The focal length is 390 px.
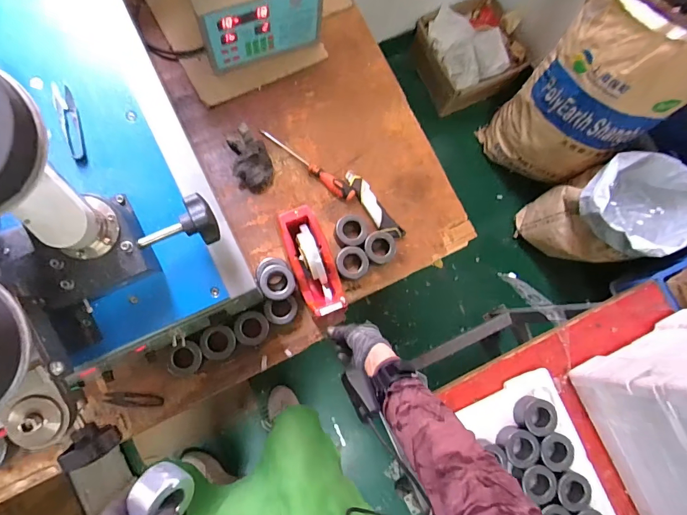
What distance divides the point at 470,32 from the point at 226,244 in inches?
50.14

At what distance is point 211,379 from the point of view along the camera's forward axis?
685 mm

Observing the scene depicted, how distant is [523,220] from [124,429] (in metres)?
1.378

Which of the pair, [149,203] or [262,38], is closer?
[149,203]

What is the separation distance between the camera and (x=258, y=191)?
0.754 m

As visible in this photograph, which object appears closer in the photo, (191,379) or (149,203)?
(149,203)

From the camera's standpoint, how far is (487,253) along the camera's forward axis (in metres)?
1.469

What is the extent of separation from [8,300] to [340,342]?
1.445ft

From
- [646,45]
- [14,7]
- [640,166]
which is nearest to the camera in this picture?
[14,7]

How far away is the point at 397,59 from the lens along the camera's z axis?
150.1 centimetres

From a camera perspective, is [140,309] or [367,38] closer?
[140,309]

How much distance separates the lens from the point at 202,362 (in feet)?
2.215

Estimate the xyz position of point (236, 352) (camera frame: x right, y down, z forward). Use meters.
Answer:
(-0.197, 0.174, 0.693)

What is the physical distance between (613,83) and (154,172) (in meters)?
1.138

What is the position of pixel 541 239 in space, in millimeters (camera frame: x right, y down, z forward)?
(689, -60, 1394)

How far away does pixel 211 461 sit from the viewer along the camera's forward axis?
1.194m

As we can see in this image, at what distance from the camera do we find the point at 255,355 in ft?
2.291

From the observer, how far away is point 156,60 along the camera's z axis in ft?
2.500

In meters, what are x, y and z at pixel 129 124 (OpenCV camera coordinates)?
(-0.288, -0.177, 0.516)

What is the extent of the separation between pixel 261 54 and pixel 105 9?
30.2cm

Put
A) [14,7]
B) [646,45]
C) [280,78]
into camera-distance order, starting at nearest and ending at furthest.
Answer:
[14,7] → [280,78] → [646,45]

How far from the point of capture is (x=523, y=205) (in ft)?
4.824

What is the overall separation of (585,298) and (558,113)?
2.127 feet
